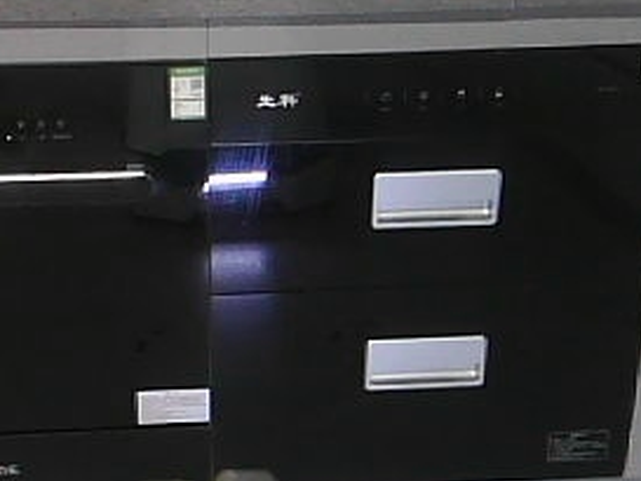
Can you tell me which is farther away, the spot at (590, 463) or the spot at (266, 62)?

spot at (590, 463)

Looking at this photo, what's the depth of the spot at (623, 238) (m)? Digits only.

1.58

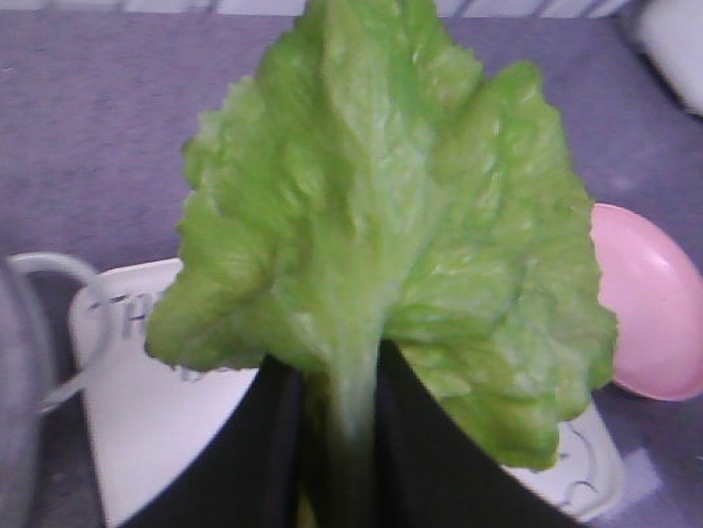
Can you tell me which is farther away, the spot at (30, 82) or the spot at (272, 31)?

spot at (272, 31)

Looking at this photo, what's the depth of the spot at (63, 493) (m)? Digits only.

0.38

